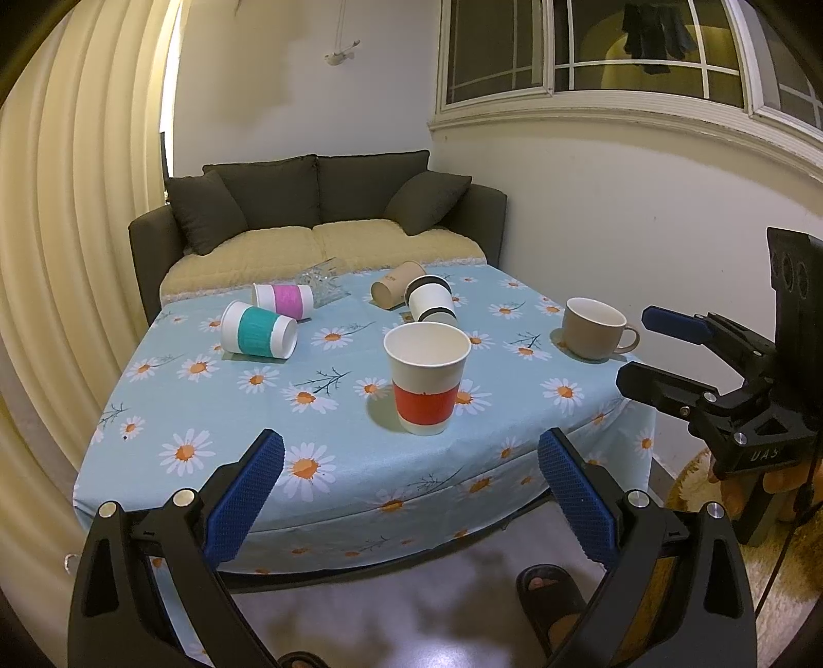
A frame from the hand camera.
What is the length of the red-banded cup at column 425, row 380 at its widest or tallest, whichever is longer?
It measures roughly 4.1 inches.
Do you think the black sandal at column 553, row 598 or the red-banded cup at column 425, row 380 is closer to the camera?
That would be the red-banded cup.
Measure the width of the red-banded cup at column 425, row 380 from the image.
The red-banded cup at column 425, row 380: about 2.4 inches.
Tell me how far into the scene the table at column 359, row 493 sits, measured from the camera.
Approximately 10.2 inches.
